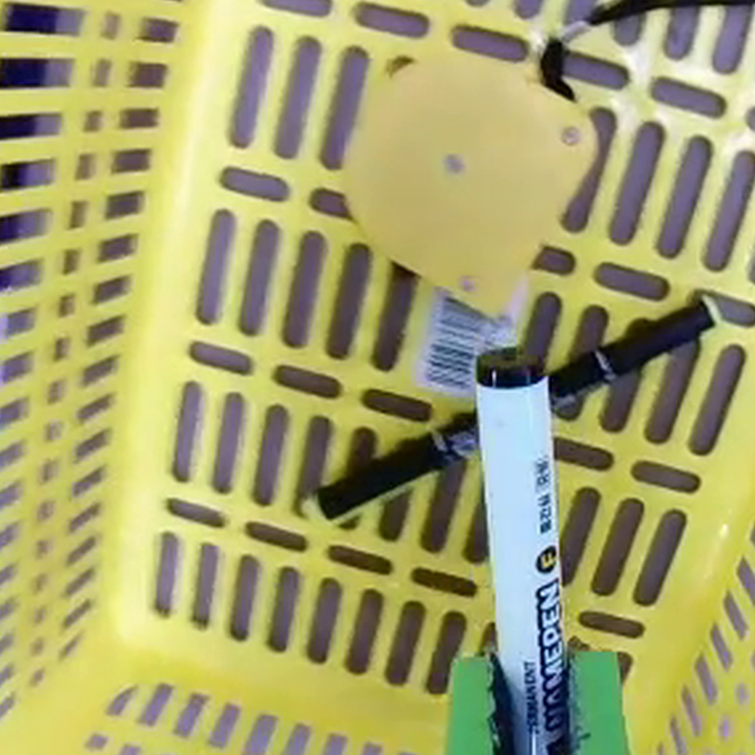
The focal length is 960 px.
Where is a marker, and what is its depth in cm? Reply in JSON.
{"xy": [512, 390], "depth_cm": 12.3}
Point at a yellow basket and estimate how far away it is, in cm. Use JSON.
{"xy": [11, 305], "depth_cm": 20.7}
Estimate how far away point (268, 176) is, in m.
0.26
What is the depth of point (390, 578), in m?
0.30
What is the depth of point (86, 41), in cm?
19.7
